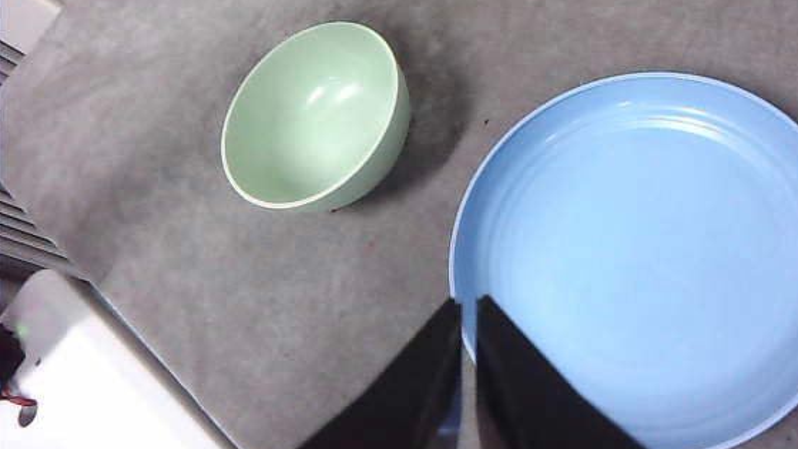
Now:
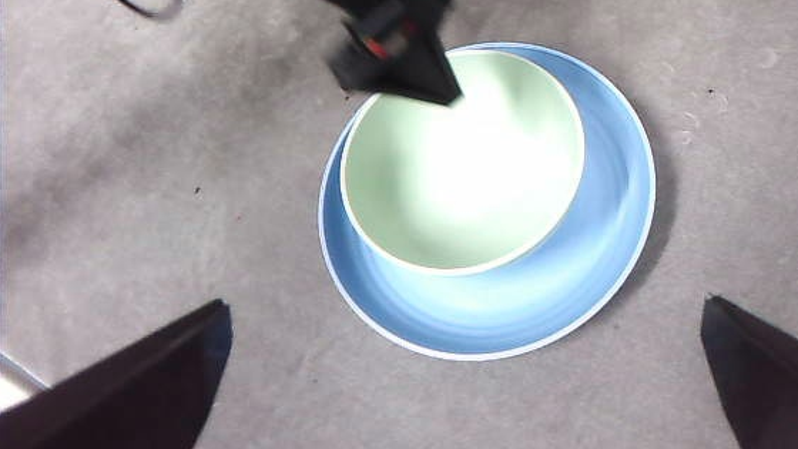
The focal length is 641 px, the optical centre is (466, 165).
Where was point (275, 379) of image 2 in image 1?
hidden
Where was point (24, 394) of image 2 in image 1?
[170, 397]
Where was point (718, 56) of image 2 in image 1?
out of view
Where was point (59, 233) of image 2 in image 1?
[208, 239]
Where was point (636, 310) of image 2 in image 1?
out of view
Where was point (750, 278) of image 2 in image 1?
out of view
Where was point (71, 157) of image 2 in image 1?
hidden
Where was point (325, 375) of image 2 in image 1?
hidden
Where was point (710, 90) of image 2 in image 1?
out of view
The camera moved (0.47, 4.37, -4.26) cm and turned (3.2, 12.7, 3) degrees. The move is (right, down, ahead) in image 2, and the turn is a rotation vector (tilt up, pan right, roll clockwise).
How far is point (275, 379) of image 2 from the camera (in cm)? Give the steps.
Same point in image 1: hidden, so can't triangulate
Depth ≈ 37.8 cm
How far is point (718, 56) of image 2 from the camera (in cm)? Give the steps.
Same point in image 1: out of view, so can't triangulate
Depth ≈ 40.2 cm
